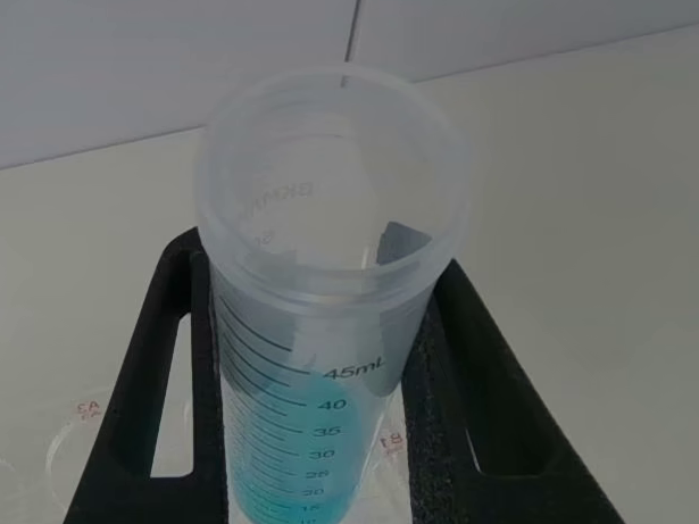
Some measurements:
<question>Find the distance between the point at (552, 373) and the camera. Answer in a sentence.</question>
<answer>From the lens, the point at (552, 373) is about 32.6 centimeters away.</answer>
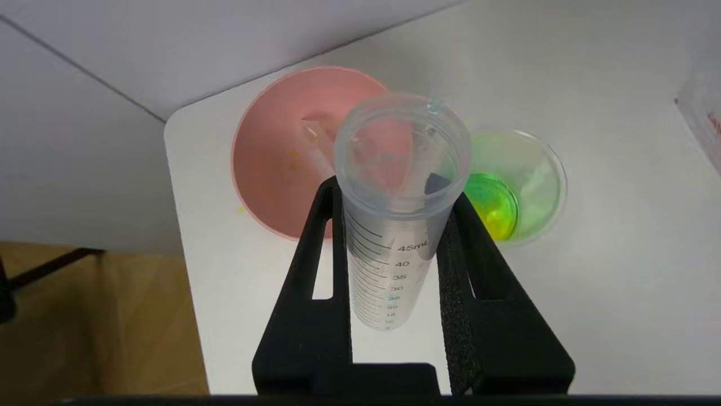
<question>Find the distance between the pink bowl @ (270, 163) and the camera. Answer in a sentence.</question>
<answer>From the lens, the pink bowl @ (270, 163) is about 34.5 centimeters away.</answer>
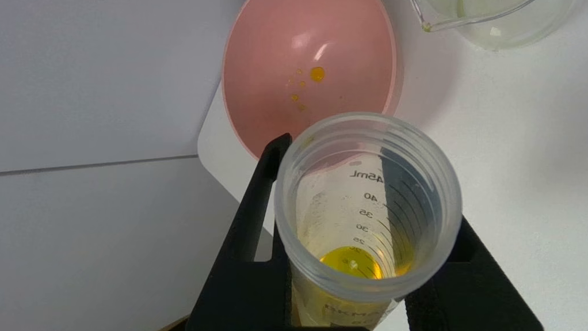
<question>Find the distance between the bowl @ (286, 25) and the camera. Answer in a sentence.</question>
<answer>From the lens, the bowl @ (286, 25) is about 31.1 centimeters away.</answer>
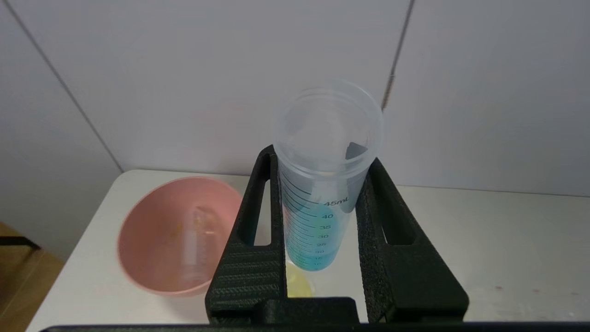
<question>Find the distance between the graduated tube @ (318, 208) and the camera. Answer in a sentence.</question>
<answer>From the lens, the graduated tube @ (318, 208) is about 10.8 centimeters away.</answer>
